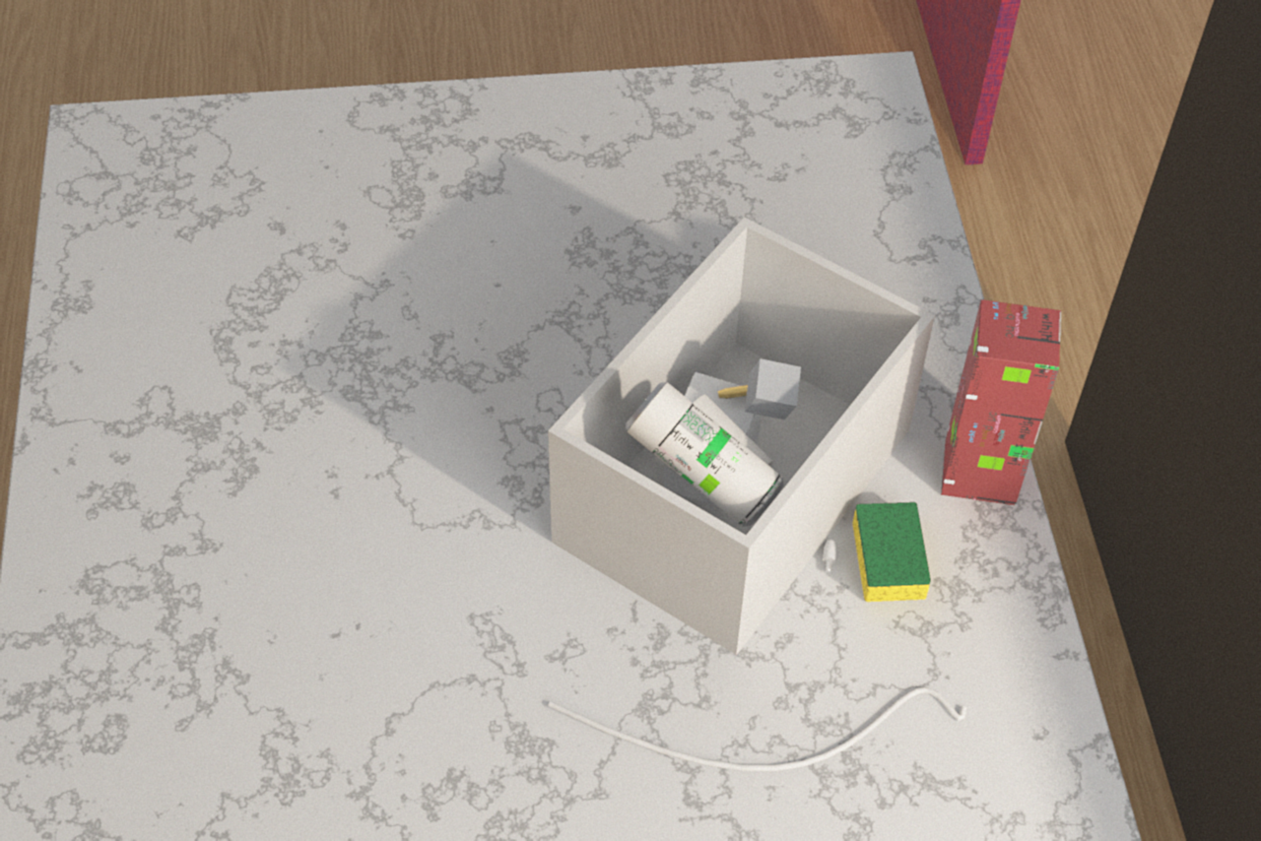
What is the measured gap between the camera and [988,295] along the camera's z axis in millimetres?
2955

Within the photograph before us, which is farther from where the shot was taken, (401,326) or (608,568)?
(401,326)

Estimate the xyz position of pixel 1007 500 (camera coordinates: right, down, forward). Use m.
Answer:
(0.347, 0.074, 1.741)

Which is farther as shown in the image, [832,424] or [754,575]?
[832,424]

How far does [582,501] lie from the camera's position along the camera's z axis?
5.332ft

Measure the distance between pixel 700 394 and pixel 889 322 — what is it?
0.180m

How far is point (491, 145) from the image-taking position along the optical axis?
201.5cm

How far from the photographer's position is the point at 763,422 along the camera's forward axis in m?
1.795

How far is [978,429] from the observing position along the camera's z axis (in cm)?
166.5

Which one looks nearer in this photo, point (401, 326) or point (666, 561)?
point (666, 561)

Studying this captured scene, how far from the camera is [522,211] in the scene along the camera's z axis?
1.958m

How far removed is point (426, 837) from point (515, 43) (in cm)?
200.9

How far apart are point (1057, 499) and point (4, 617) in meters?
1.580

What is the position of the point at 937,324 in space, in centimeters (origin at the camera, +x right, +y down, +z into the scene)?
(30.4, -9.5, 187.5)

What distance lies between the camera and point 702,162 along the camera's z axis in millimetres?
2004

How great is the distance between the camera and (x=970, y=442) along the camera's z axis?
1681 millimetres

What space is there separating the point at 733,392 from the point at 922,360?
0.568ft
